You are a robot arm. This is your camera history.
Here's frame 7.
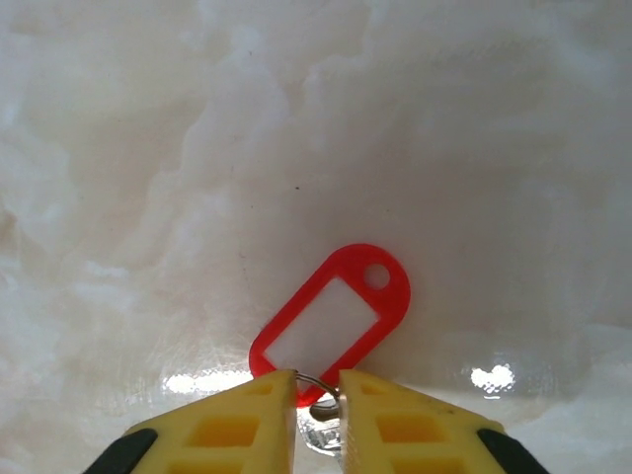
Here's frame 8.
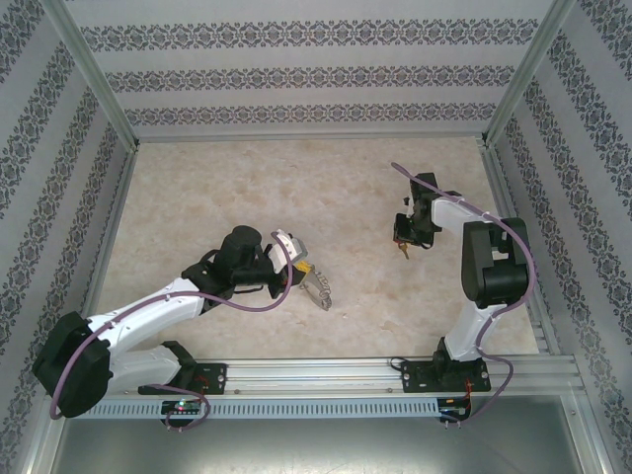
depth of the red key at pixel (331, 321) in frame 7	10 cm
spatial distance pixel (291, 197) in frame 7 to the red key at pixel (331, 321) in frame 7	3 cm
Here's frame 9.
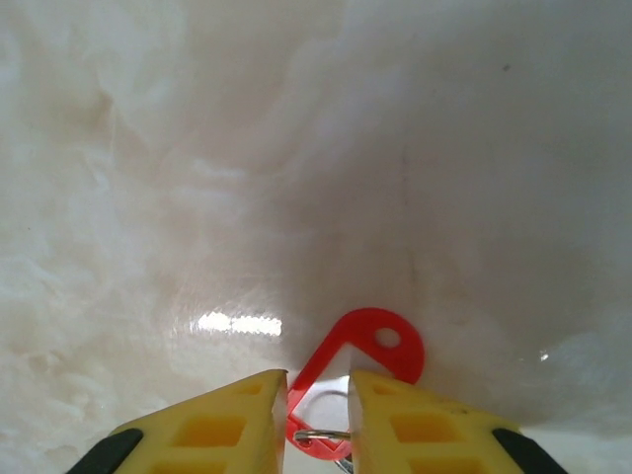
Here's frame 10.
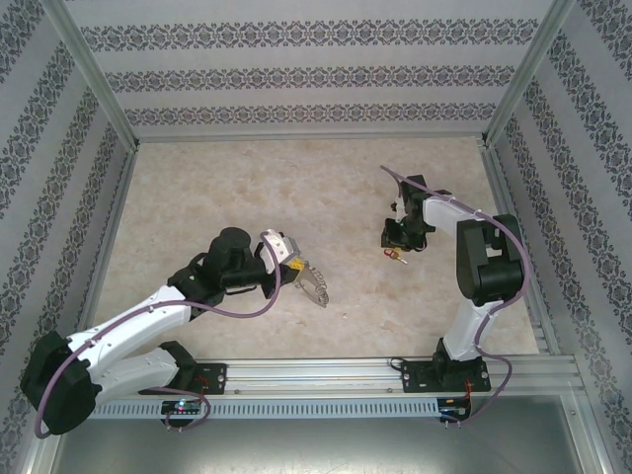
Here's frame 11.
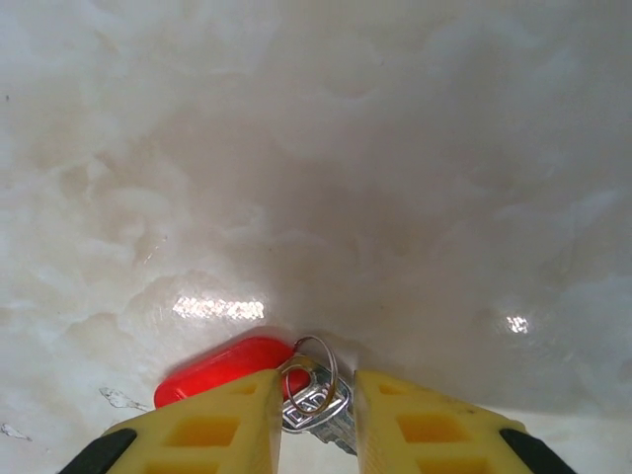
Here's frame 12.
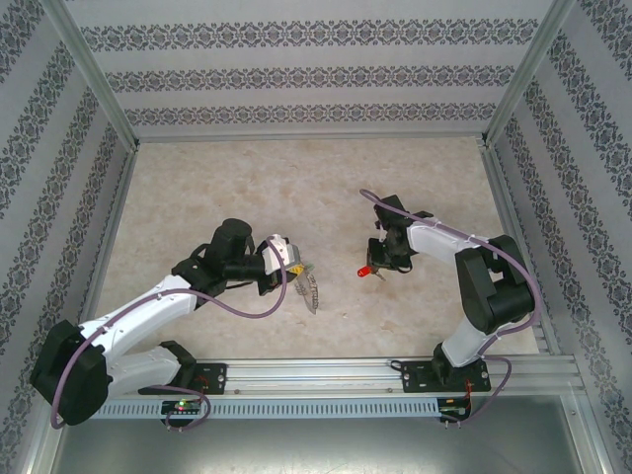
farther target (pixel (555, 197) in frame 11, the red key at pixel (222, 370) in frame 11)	The red key at pixel (222, 370) in frame 11
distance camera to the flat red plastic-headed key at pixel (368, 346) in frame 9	9 cm
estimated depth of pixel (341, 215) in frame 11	8 cm
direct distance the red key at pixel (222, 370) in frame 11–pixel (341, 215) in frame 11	5 cm
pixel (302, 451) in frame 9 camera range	11 cm
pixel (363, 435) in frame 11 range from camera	8 cm
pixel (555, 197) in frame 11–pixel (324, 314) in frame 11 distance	6 cm
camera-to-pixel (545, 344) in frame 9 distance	8 cm
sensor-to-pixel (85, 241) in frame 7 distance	10 cm
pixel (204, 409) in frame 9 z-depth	7 cm
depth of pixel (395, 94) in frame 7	8 cm
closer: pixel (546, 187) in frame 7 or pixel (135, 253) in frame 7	Pixel (546, 187) in frame 7
